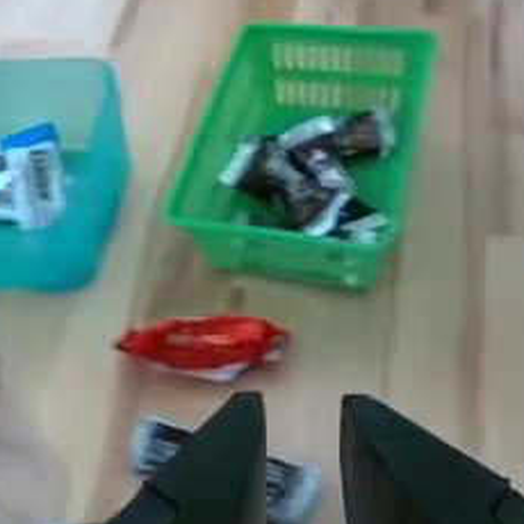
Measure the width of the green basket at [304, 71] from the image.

4.6 inches wide.

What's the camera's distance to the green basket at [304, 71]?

Estimated at 17.4 inches.

